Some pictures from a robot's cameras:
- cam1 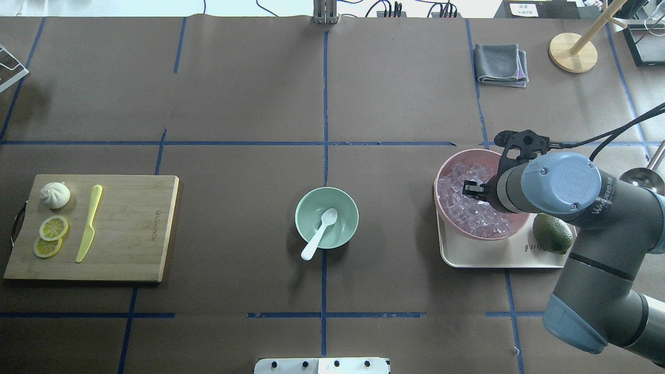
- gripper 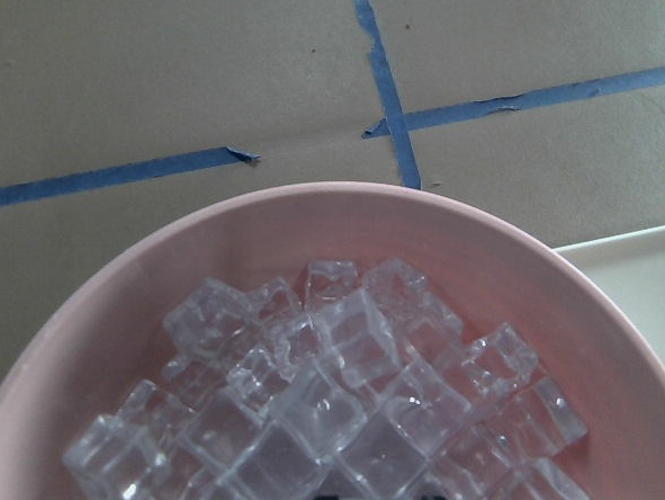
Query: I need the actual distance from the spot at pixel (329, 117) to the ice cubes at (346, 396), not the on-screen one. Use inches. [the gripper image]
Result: 6.1 in
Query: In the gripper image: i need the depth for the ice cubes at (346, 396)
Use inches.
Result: 6.9 in
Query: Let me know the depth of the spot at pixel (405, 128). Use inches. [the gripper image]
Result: 10.8 in
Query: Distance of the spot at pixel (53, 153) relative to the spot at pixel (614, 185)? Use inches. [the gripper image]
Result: 11.4 in
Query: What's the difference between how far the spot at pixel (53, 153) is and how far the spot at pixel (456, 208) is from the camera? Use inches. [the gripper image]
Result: 3.8 in
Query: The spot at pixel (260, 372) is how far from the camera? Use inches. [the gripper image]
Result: 7.2 in
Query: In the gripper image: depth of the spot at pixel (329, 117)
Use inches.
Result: 10.8 in
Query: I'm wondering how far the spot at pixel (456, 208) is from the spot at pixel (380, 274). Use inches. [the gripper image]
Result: 1.6 in
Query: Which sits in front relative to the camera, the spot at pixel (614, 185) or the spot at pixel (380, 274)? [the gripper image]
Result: the spot at pixel (380, 274)
